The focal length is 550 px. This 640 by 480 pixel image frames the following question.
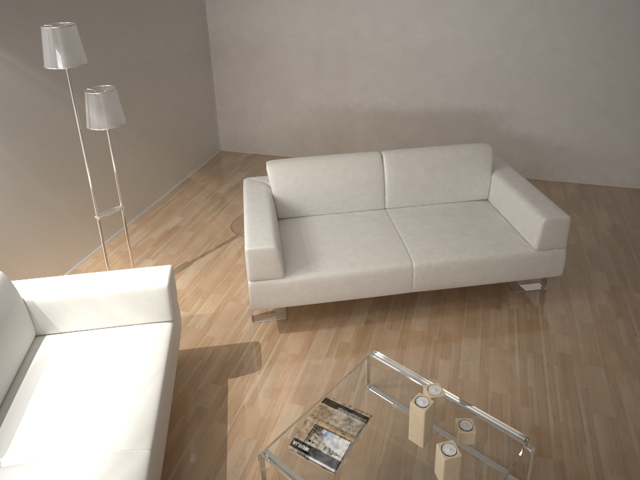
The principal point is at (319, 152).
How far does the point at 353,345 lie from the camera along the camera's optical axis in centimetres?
291

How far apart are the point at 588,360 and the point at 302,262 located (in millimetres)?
1531

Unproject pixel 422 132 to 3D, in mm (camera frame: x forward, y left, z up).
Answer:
(4896, -914, 176)

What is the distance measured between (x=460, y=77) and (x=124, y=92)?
270 cm

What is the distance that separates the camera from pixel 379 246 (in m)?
3.07

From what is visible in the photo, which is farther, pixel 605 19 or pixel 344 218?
pixel 605 19

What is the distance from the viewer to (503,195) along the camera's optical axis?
133 inches

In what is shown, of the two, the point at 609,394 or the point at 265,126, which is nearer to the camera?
the point at 609,394

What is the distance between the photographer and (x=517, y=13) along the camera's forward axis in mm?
4307

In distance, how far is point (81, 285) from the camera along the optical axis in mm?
2499

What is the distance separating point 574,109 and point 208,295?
3.21 metres

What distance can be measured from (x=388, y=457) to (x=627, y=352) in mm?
1547

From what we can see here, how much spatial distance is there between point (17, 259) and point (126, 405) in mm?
1566

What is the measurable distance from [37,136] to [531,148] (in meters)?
3.76

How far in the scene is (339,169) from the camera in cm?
340

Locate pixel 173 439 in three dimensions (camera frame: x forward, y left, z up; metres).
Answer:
(2.40, 0.64, -1.26)

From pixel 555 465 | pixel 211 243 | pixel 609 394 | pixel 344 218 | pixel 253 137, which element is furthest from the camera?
pixel 253 137

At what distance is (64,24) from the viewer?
274 cm

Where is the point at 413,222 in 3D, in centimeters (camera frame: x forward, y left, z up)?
(331, -57, -42)

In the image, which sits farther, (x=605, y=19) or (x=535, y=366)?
(x=605, y=19)

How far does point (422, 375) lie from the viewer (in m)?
2.70

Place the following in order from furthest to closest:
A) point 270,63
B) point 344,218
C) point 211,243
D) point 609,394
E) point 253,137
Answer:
point 253,137 → point 270,63 → point 211,243 → point 344,218 → point 609,394

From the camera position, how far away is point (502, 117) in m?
4.64
